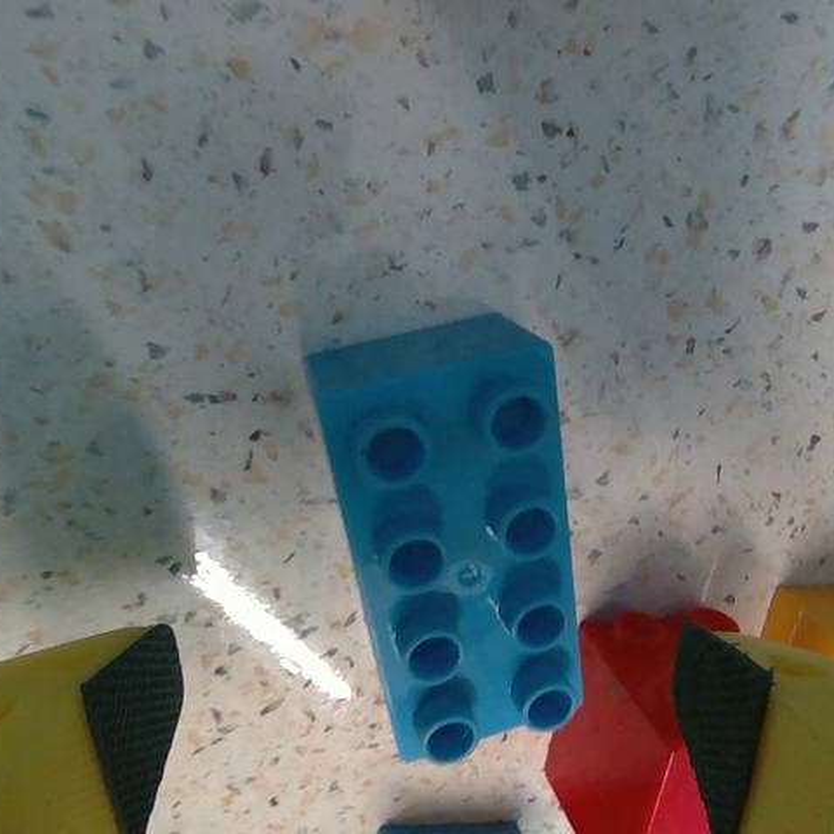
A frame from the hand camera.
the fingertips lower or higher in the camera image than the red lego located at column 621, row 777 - higher
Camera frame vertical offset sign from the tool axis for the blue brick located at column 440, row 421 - up
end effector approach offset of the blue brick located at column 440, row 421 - 1 centimeter
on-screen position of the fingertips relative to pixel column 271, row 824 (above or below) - above
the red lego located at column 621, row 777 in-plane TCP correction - 3 centimeters to the right, then 3 centimeters down
